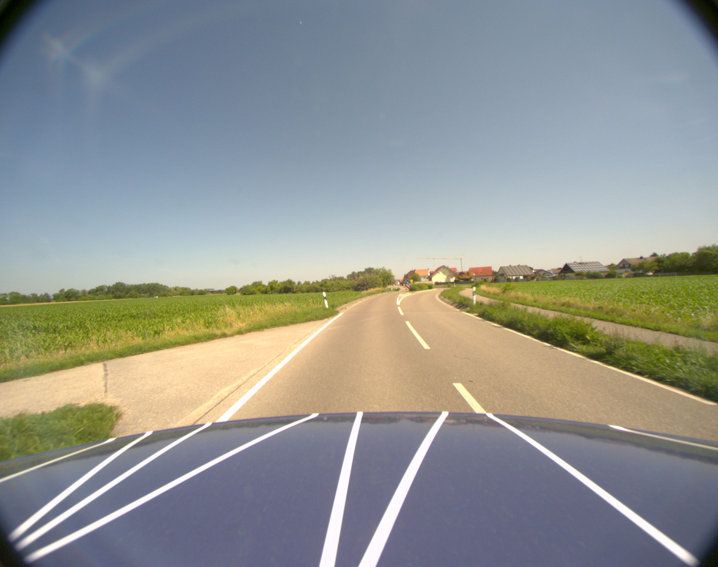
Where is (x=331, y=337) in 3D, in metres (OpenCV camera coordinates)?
(-0.90, 1.59, 7.89)

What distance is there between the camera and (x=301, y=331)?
8809 mm

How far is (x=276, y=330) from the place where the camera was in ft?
29.1

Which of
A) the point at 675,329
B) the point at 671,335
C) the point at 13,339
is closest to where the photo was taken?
the point at 671,335

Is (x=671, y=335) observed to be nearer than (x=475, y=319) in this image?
Yes

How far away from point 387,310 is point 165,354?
10.3 metres

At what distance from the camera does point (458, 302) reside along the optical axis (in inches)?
593

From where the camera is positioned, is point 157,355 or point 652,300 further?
point 652,300

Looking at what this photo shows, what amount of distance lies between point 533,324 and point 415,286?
32218mm

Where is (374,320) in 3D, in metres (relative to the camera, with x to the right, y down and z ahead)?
(0.60, 1.46, 10.83)

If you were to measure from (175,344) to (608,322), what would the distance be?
14.2m

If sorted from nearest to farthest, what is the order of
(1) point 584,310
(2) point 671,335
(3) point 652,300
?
(2) point 671,335, (1) point 584,310, (3) point 652,300

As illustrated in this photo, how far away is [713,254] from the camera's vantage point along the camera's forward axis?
261 ft

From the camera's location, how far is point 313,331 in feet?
29.4

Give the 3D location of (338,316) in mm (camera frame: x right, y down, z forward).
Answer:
(-1125, 1557, 12938)

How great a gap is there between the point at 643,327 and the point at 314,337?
34.2ft

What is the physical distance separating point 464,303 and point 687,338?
7804mm

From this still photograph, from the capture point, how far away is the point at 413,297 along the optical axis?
24.7 meters

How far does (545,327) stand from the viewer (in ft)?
22.7

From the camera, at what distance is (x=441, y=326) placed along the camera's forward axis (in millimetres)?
9094

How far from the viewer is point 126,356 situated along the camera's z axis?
5762 mm

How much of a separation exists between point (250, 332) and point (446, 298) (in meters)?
15.7
